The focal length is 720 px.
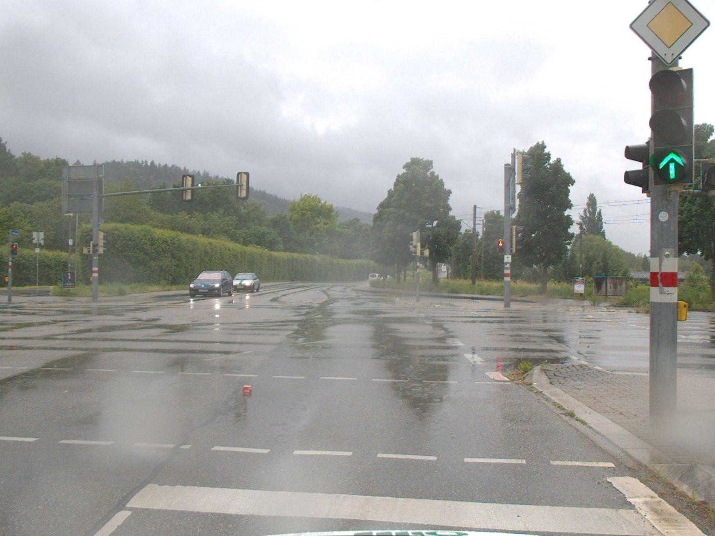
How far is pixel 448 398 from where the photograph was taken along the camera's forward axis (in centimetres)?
861

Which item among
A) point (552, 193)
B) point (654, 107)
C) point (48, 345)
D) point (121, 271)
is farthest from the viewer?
point (121, 271)

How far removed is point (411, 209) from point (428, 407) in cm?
4554

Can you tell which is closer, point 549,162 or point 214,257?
point 549,162

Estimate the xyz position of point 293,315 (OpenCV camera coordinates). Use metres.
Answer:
(-2.06, 1.47, 23.33)

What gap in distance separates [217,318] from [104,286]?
82.4 feet

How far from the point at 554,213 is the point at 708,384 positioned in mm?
36083

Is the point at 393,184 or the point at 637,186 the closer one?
the point at 637,186

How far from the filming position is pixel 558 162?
147 feet

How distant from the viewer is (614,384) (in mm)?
9419

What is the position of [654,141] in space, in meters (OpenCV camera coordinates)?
(3.21, -1.31, 7.73)

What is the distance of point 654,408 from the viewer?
7546mm

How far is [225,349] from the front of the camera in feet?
45.5

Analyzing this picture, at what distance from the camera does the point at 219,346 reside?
13.8 m

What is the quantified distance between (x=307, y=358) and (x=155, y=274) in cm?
4098

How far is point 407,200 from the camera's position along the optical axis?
52.9 m

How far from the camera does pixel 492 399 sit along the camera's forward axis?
850cm

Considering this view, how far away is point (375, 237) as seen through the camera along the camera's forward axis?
212 feet

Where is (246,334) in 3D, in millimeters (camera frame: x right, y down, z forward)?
(-2531, 1445, 16533)

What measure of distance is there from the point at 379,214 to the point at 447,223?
11.8 m

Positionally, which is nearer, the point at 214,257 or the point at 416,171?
the point at 416,171

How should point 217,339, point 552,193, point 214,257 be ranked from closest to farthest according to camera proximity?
1. point 217,339
2. point 552,193
3. point 214,257

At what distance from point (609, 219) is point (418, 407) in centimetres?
287
